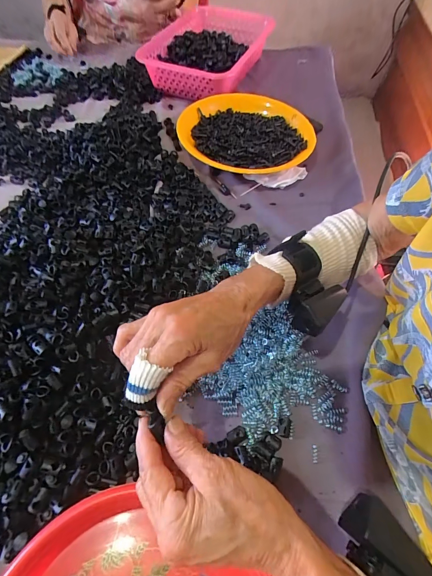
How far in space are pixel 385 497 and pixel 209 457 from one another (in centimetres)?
21.4

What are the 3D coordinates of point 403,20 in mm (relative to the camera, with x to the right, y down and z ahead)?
(803, -1144, 1242)

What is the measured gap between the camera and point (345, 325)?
381 millimetres

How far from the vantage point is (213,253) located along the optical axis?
0.449m

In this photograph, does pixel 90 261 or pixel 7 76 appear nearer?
pixel 90 261

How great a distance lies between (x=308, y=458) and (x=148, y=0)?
933 mm

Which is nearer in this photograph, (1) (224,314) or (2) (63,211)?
(1) (224,314)

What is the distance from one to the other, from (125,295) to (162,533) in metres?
0.241

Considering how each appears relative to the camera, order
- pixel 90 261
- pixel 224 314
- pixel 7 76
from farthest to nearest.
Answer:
pixel 7 76, pixel 90 261, pixel 224 314

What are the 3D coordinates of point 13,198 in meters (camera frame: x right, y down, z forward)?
(-0.335, -0.150, 0.509)

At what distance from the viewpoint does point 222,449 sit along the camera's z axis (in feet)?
1.016

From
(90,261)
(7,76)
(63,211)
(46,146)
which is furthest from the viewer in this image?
(7,76)

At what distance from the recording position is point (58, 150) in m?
0.526

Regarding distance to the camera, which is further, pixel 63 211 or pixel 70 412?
pixel 63 211

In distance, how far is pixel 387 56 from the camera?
54.93 inches

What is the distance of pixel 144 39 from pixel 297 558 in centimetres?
120.5

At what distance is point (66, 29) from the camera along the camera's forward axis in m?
0.730

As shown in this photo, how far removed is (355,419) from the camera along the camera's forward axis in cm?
32.6

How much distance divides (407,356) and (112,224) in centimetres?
40.9

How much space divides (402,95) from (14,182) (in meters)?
1.403

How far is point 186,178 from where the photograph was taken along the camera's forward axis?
511 millimetres

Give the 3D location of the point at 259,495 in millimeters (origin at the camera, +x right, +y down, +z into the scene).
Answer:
(27, 131, 192)

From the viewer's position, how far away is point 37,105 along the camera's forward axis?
25.60 inches
